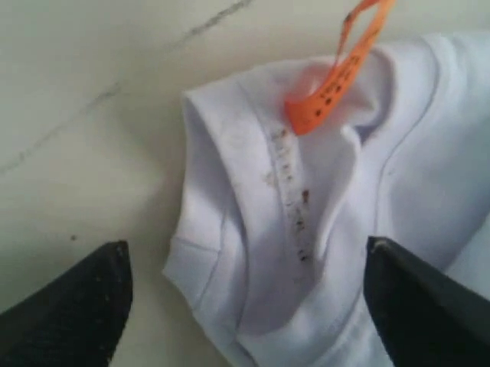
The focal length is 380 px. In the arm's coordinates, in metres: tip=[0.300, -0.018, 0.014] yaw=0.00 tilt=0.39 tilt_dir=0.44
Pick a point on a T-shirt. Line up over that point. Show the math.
T-shirt: at (253, 253)
Spot straight below the gripper: (233, 248)
Offset right in the picture ≈ 0.007 m
Offset up in the picture ≈ -0.002 m
Picture right, in the arm's axes = (cos(yaw), sin(yaw)) = (cos(0.00), sin(0.00)) = (1.000, 0.000)
Picture up, in the arm's axes = (-sin(yaw), cos(yaw)) = (0.000, 1.000)
Move = offset right · picture right + offset up · picture up = 0.007 · (1.000, 0.000) + (-0.002) · (0.000, 1.000) = (0.007, -0.002) m
New position = tip + move = (0.300, -0.018) + (0.007, -0.002) = (0.307, -0.020) m
Length of the move = √(0.007² + (-0.002)²) = 0.007 m
Lined up before moving (within 0.02 m)? 0.007 < 0.02, so yes
